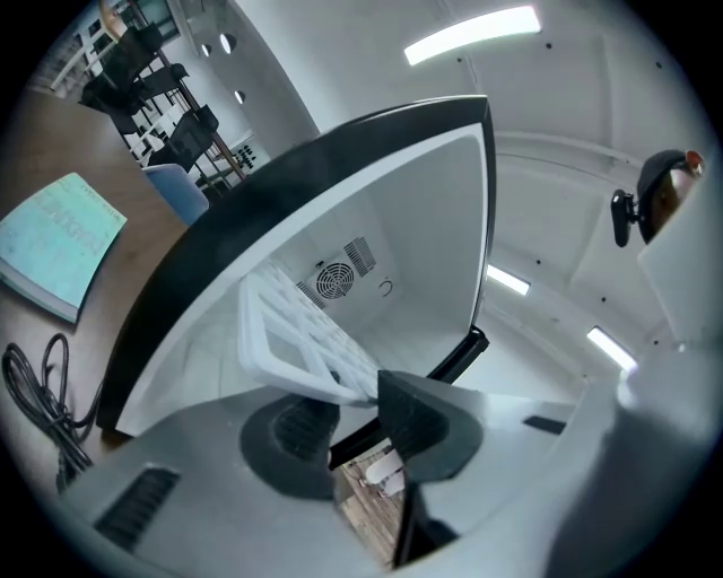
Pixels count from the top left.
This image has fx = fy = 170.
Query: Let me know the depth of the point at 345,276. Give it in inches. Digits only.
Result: 13.4
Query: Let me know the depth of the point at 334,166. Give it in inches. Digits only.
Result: 2.4
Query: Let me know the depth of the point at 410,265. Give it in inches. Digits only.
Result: 13.7
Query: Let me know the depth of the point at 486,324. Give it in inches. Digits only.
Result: 105.7
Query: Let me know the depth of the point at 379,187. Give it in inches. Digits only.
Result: 9.6
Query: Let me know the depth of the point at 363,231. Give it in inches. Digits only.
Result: 12.4
